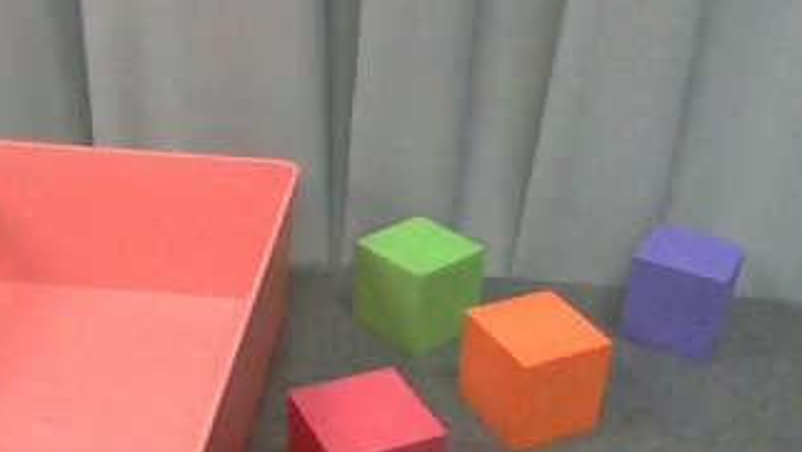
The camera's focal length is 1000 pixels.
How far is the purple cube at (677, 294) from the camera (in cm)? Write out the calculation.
True size ≈ 7.9 cm
Endpoints: (661, 349), (695, 234)
Apparent size = √((695 - 661)² + (349 - 234)²) = 120 px
Depth = focal length · true size / apparent size = 1000 · 7.9 / 120 = 65.8 cm
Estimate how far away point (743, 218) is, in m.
0.70
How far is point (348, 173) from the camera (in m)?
0.69
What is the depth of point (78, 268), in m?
0.67
